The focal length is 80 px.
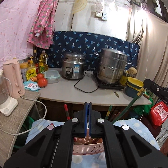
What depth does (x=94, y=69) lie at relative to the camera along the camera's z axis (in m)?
1.111

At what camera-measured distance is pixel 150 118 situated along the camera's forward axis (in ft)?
2.221

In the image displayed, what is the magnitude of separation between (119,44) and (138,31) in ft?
1.271

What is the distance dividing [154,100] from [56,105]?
145.3 cm

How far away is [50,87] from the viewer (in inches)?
25.13

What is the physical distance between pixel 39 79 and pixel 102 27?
1.017 m

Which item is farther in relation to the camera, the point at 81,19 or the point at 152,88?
the point at 81,19

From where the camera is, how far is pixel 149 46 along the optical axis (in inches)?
27.21

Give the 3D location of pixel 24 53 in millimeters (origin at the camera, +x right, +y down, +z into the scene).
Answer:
(-692, -347, 673)

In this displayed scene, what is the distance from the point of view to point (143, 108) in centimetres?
72.6

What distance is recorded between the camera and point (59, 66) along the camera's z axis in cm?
107.6

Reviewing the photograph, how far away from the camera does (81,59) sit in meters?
0.740

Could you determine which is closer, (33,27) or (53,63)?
(33,27)

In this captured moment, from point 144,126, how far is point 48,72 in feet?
3.096

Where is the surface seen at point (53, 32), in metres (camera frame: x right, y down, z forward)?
(-0.370, -0.616, 0.760)

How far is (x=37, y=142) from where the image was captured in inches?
1.83

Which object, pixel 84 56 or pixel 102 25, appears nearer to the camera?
pixel 84 56
